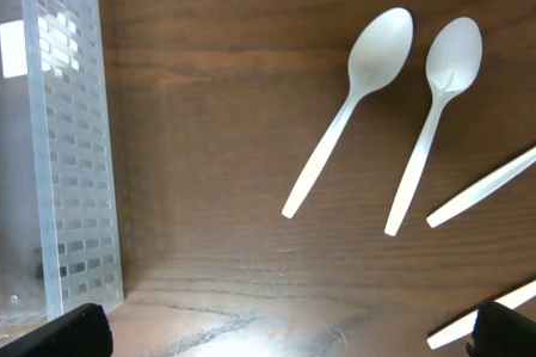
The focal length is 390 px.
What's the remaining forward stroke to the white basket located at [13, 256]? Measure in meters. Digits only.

0.18

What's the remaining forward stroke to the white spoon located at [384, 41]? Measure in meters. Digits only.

0.22

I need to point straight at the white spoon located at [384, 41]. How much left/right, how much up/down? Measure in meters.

right 0.07 and up 0.06

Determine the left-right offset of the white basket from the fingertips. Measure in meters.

left 0.21

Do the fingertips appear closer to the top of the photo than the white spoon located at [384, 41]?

no

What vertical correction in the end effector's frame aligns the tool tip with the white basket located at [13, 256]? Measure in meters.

down 0.10

